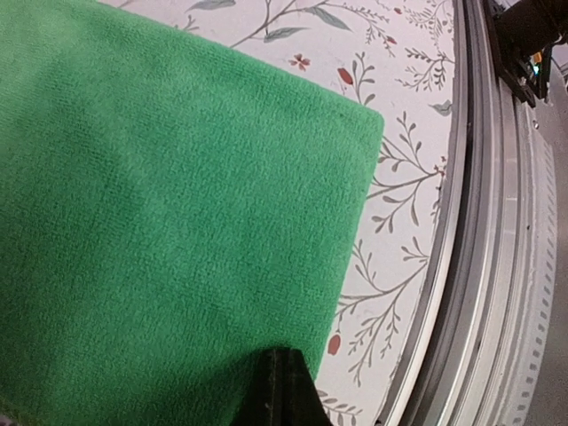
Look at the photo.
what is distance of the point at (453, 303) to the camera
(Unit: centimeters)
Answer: around 15.8 centimeters
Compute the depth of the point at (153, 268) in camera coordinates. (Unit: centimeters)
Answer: around 8.2 centimeters
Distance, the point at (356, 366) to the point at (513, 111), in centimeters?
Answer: around 26.5 centimeters
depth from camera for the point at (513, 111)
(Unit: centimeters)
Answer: around 21.6 centimeters
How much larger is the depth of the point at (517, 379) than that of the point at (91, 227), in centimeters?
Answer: around 7.2 centimeters
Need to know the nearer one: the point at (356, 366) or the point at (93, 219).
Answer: the point at (93, 219)
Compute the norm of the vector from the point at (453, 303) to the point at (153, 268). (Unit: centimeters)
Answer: around 16.7 centimeters
